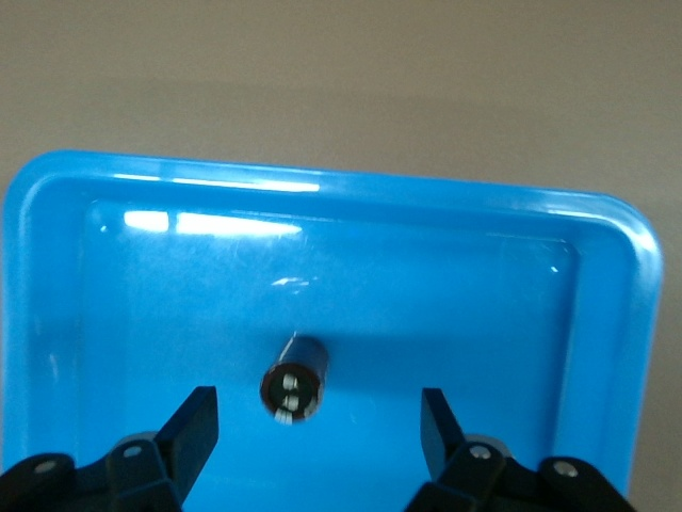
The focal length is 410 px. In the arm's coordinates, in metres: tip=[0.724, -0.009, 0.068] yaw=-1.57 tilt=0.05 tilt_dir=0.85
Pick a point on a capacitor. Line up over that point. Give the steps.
Capacitor: pixel (292, 386)
Where the gripper would land: (324, 391)
Offset right in the image ≈ -0.015 m
Offset up in the image ≈ 0.003 m
Image right, in the arm's axes = (cos(yaw), sin(yaw)) = (cos(-1.57), sin(-1.57)) = (0.001, -1.000)
Image up, in the arm's axes = (-sin(yaw), cos(yaw)) = (1.000, 0.001)
Move = offset right · image right + offset up · image up = -0.015 · (0.001, -1.000) + 0.003 · (1.000, 0.001) = (0.003, 0.015) m
Goal = tip + move = (0.724, -0.009) + (0.003, 0.015) = (0.727, 0.006) m
Distance to move = √(0.003² + 0.015²) = 0.015 m
Lined up to begin with (within 0.02 m)? 0.015 < 0.02, so yes
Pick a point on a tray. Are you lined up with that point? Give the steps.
Tray: pixel (162, 276)
Where the gripper would land: (324, 391)
Offset right in the image ≈ -0.097 m
Offset up in the image ≈ 0.050 m
Image right, in the arm's axes = (cos(yaw), sin(yaw)) = (cos(-1.57), sin(-1.57)) = (0.001, -1.000)
Image up, in the arm's axes = (-sin(yaw), cos(yaw)) = (1.000, 0.001)
Move = offset right · image right + offset up · image up = -0.097 · (0.001, -1.000) + 0.050 · (1.000, 0.001) = (0.050, 0.097) m
Goal = tip + move = (0.724, -0.009) + (0.050, 0.097) = (0.774, 0.088) m
Distance to move = √(0.050² + 0.097²) = 0.109 m
Lined up (within 0.02 m)? 0.109 ≥ 0.02, so no
